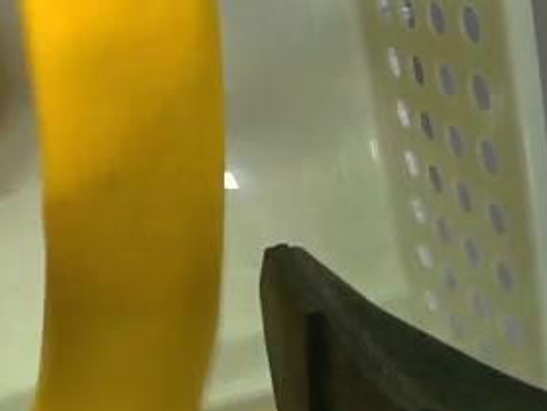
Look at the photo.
the point at (481,50)/the point at (2,185) closer to camera:
The point at (481,50).
the point at (437,99)/the point at (333,354) closer to camera:
The point at (333,354).
the point at (449,71)/the point at (368,234) closer to camera:
The point at (449,71).
viewer distance to the point at (260,195):
24.1 cm.
Euclidean distance the point at (481,50) to the point at (449,71):
1.8 cm.
direct distance the point at (333,354)–the point at (368,234):
15.3 cm.
distance the point at (2,185) to the point at (437,99):
12.5 cm.
